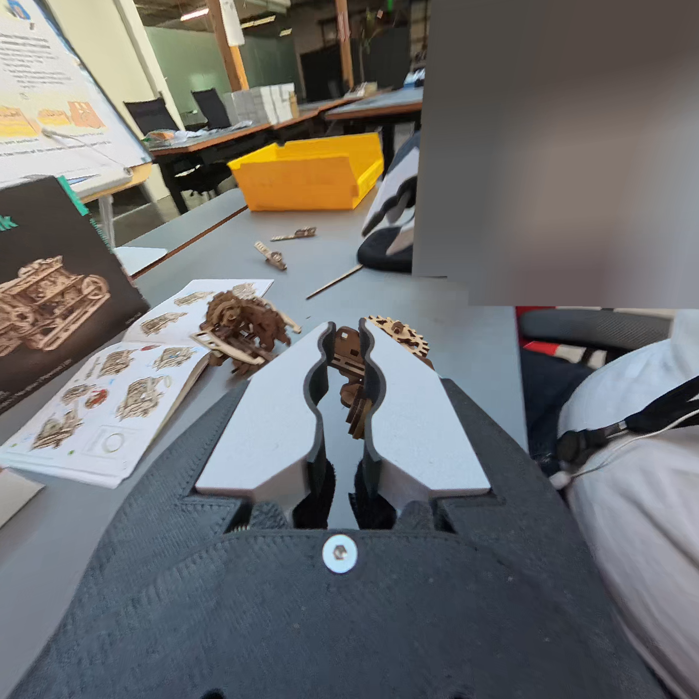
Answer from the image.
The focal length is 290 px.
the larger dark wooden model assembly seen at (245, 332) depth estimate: 312 mm
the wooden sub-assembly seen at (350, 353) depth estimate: 150 mm
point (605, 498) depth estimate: 226 mm
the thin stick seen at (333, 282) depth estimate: 414 mm
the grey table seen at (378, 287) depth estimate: 391 mm
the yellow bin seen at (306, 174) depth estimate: 597 mm
